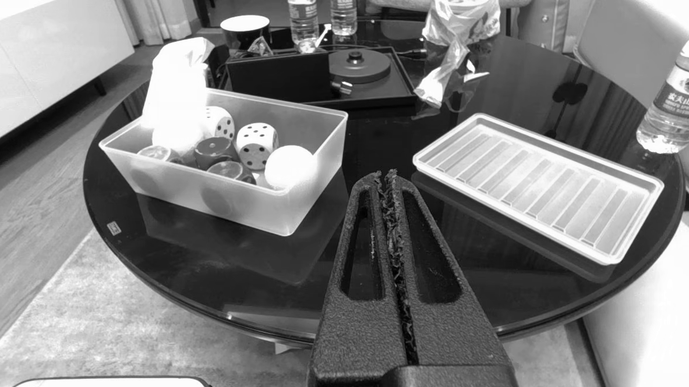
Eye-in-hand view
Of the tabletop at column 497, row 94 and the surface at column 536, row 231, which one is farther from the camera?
The tabletop at column 497, row 94
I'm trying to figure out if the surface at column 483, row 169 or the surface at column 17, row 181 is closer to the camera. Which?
The surface at column 483, row 169
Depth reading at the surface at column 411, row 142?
577 millimetres
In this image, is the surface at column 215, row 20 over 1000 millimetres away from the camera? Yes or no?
Yes
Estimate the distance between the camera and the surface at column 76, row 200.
1157 millimetres
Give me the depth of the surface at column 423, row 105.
657 millimetres
